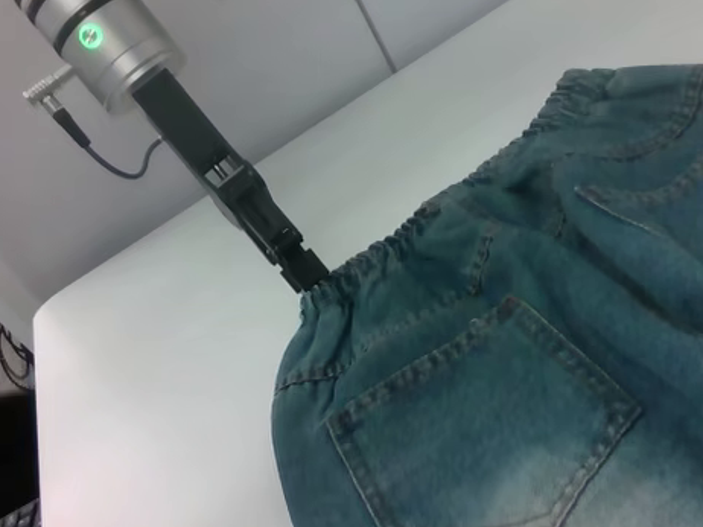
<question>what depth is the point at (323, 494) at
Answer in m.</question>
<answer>0.440 metres</answer>
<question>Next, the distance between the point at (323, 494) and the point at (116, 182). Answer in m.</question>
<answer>0.473 metres</answer>
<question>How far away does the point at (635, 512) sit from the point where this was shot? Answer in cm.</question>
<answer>34.7 centimetres</answer>
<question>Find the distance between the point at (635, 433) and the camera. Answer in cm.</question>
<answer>37.7 centimetres</answer>
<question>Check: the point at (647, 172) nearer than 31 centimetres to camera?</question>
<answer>no</answer>
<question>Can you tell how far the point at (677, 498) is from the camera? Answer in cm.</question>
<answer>34.2 centimetres</answer>
